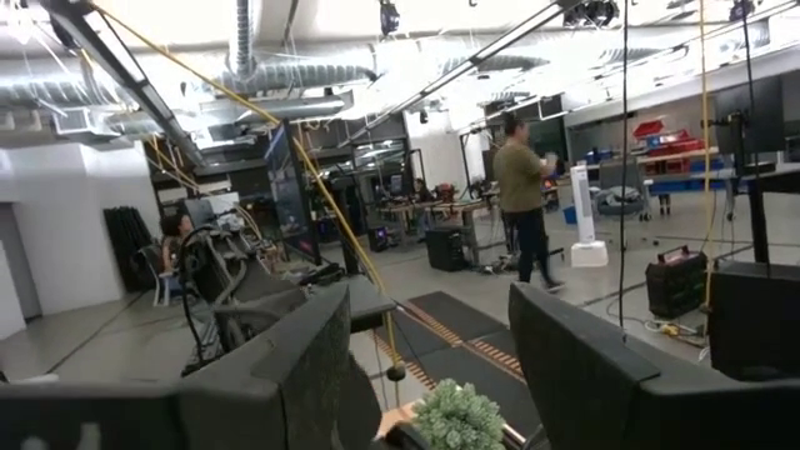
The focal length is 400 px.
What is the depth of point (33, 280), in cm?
518.6
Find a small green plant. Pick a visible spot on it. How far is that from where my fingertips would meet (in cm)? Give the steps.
Where the fingertips would meet: pixel (435, 296), depth ≈ 10.9 cm
Small green plant: pixel (459, 423), depth ≈ 56.3 cm
Forward = object depth − fingertip depth = 56.3 − 10.9 = 45.4 cm
Right of the fingertips ≈ 7.8 cm
Down from the fingertips ≈ 25.6 cm
Distance = √(forward² + right² + down²) = √(45.4² + 7.8² + 25.6²) = 52.7 cm
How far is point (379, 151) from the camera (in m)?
5.745
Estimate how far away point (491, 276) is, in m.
4.577
